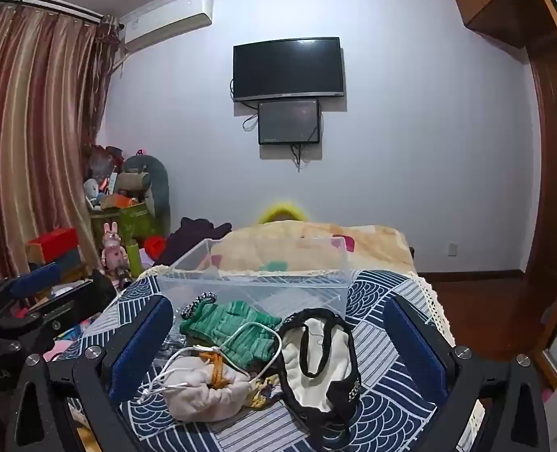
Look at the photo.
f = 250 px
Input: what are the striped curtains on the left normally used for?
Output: covering a window, blocking light
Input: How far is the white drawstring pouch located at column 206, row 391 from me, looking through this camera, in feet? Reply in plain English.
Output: Somewhere near 0.5 ft.
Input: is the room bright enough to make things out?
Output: yes, it's evenly lit and most things are easy to make out.
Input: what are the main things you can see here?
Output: bed, clear plastic bin, bags, wall screens, curtains, gripper fingers
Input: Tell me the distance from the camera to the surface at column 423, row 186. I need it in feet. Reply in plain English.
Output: I'd say 4.9 ft.
